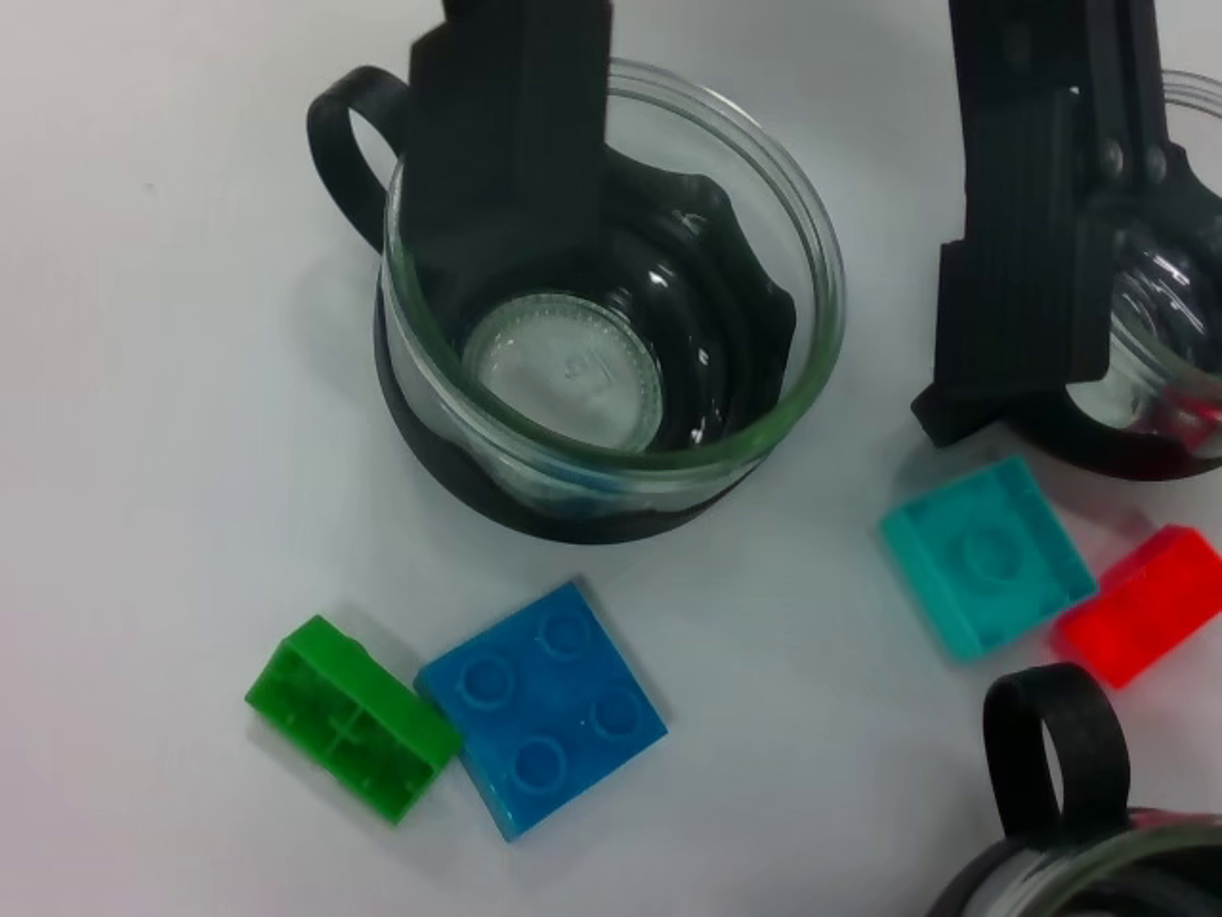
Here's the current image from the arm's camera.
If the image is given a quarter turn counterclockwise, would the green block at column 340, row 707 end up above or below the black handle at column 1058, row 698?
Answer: below
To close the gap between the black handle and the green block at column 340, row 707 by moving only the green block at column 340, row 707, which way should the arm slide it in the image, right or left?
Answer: right
